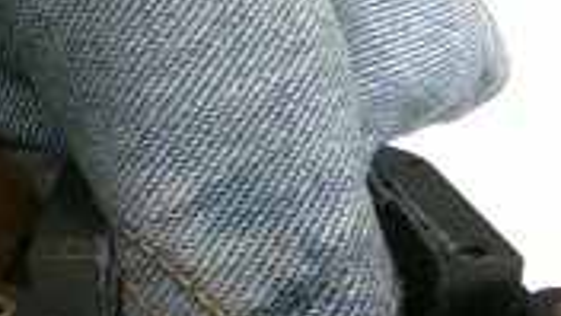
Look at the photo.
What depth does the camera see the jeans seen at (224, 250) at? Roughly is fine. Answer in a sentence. The jeans seen at (224, 250) have a depth from the camera of 7cm.
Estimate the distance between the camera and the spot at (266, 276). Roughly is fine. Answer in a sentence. The scene depth at the spot at (266, 276) is 7cm.
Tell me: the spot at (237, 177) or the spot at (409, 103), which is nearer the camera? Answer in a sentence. Of the spot at (237, 177) and the spot at (409, 103), the lower depth value goes to the spot at (237, 177).
